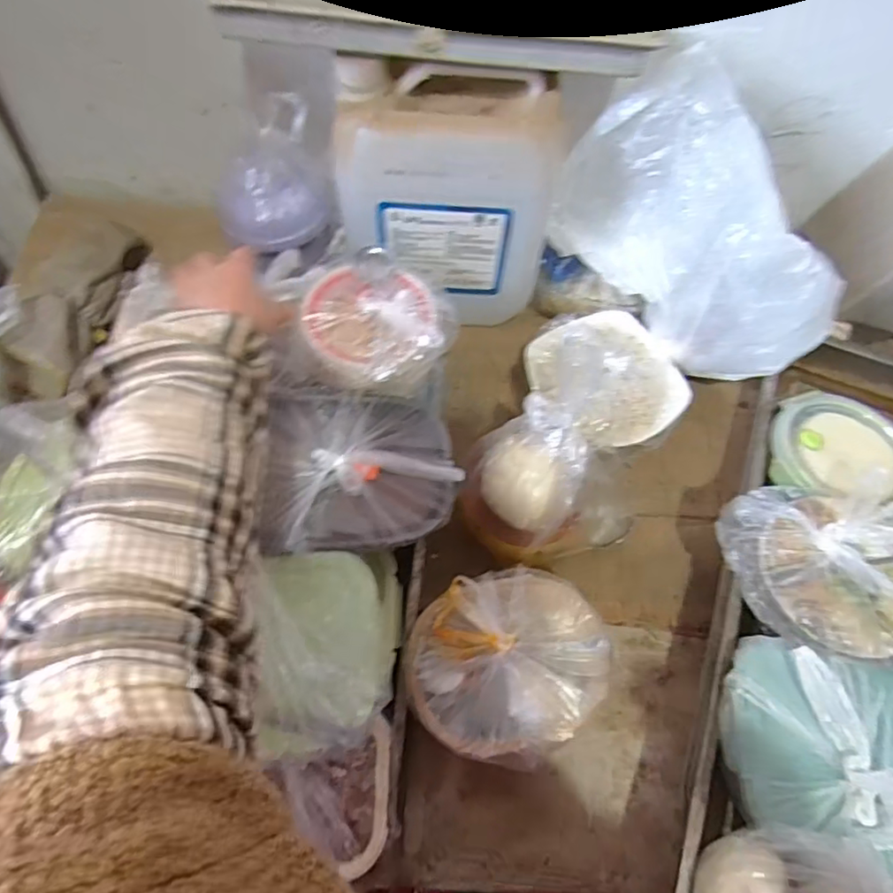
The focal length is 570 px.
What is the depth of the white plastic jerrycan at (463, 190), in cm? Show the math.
Endpoints: (461, 66), (461, 323)
Actual size ≈ 27.6 cm
Apparent size = 323 - 66 = 257 px
Distance from the camera = focal length × actual size / apparent size = 570 × 27.6 / 257 = 61.2 cm
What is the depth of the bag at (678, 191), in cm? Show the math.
Endpoints: (618, 97), (778, 373)
Actual size ≈ 33.3 cm
Apparent size = √((778 - 618)² + (373 - 97)²) = 319 px
Distance from the camera = focal length × actual size / apparent size = 570 × 33.3 / 319 = 59.5 cm
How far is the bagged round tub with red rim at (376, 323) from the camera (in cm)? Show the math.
Endpoints: (296, 324), (456, 324)
Actual size ≈ 15.1 cm
Apparent size = 456 - 296 = 160 px
Distance from the camera = focal length × actual size / apparent size = 570 × 15.1 / 160 = 53.8 cm
